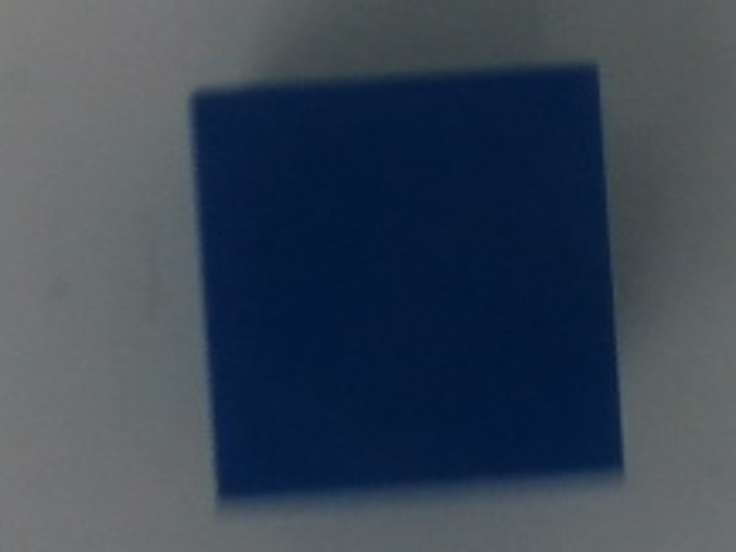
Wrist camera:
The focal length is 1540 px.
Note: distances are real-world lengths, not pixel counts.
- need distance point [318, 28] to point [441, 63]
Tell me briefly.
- 1.9 centimeters or so.
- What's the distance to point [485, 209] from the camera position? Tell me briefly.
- The camera is 19.2 centimeters from point [485, 209].
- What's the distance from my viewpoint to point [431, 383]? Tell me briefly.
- Its depth is about 19.1 centimeters.
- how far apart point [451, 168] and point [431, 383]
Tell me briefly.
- Approximately 2.7 centimeters.
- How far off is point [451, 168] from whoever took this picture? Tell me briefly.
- Its depth is about 19.1 centimeters.
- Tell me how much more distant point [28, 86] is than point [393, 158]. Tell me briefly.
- Depth difference is 4.0 centimeters.
